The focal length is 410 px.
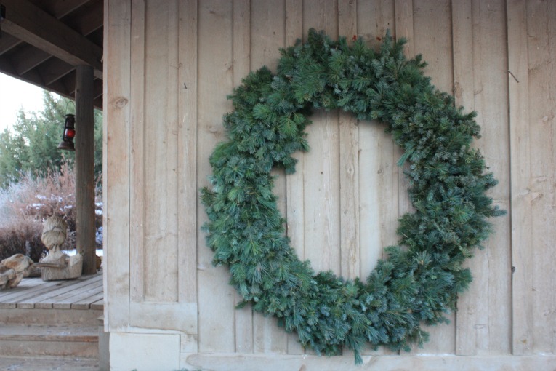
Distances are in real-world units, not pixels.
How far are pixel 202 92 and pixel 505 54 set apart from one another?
164 centimetres

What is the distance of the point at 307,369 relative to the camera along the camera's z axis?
2.19m

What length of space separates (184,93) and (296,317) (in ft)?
4.34

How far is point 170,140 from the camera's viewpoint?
7.39 ft

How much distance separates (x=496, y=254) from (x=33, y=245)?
6.83 metres

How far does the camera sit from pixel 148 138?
7.41 feet

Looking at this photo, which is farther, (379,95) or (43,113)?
(43,113)

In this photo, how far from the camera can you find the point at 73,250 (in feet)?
22.4

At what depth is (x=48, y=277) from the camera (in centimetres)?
388

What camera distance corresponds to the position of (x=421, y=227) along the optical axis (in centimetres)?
205

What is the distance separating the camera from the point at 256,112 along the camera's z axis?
2.09m

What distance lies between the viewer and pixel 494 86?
218 cm

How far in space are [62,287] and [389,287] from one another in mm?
2915

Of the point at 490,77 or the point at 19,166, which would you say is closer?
the point at 490,77

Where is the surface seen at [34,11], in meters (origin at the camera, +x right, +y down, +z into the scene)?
(-2.03, -1.45, 3.42)

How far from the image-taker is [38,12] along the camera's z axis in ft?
11.3

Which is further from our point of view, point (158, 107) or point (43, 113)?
point (43, 113)

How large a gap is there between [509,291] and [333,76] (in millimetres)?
1453

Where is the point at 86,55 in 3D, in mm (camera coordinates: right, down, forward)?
(-1923, -1305, 4125)

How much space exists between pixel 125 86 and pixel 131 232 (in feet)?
2.63

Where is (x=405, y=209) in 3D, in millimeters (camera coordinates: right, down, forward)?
(687, 127, 2203)
